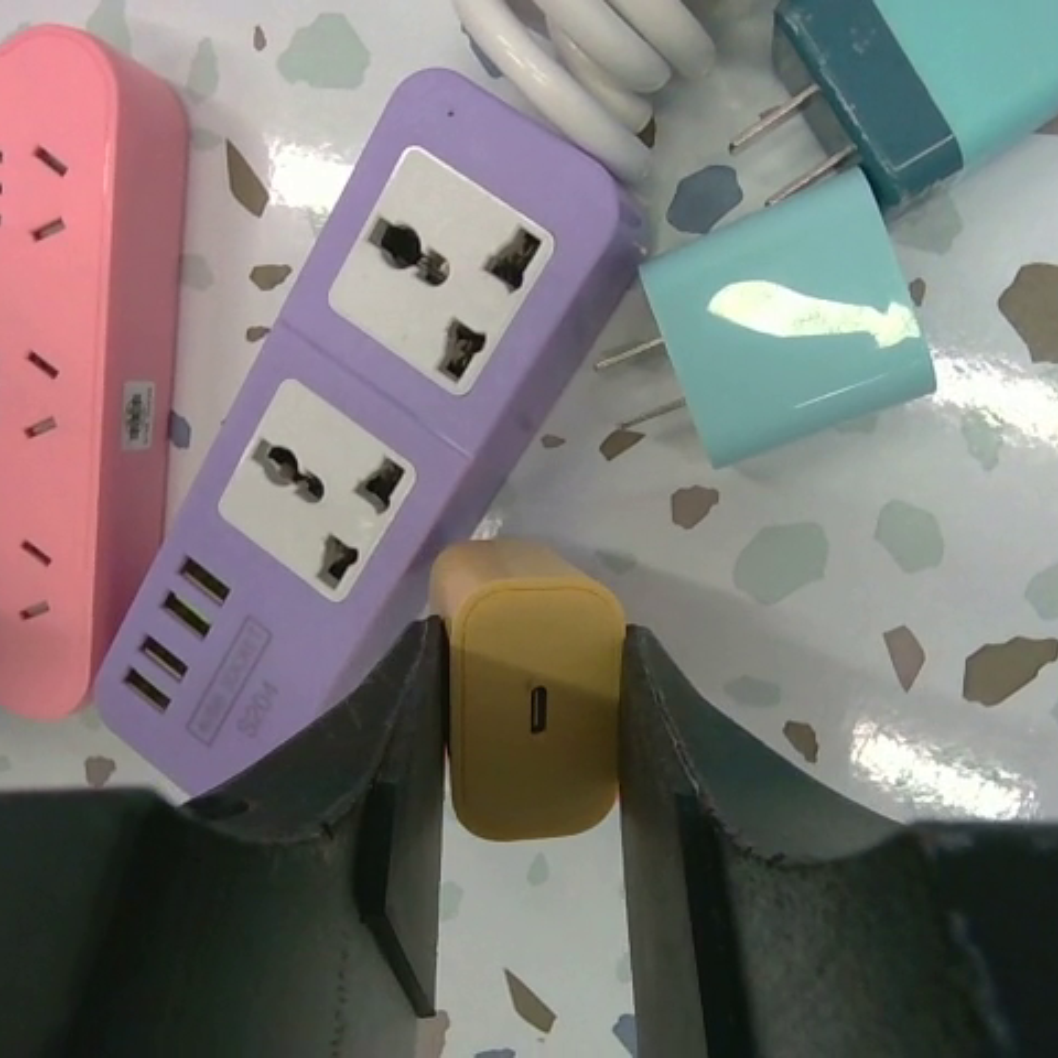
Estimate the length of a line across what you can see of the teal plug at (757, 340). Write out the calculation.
Real size ≈ 3.9 cm
Edge pixels: (718, 232), (793, 439)
Size in the image = √((793 - 718)² + (439 - 232)²) = 220 px
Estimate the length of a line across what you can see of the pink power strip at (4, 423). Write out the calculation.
Real size ≈ 14.2 cm
Edge pixels: (4, 45), (4, 704)
Size in the image = 704 - 45 = 659 px
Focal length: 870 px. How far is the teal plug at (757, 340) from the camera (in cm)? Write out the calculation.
Depth = focal length × real size / size in the image = 870 × 3.9 / 220 = 15.4 cm
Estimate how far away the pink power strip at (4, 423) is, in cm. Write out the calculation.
Depth = focal length × real size / size in the image = 870 × 14.2 / 659 = 18.7 cm
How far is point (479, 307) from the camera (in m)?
0.156
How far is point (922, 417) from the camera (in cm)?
17.3
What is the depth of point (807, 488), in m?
0.180
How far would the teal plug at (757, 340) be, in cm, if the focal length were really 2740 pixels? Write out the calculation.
Depth = focal length × real size / size in the image = 2740 × 3.9 / 220 = 48.6 cm
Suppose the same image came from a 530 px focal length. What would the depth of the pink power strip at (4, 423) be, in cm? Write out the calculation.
Depth = focal length × real size / size in the image = 530 × 14.2 / 659 = 11.4 cm
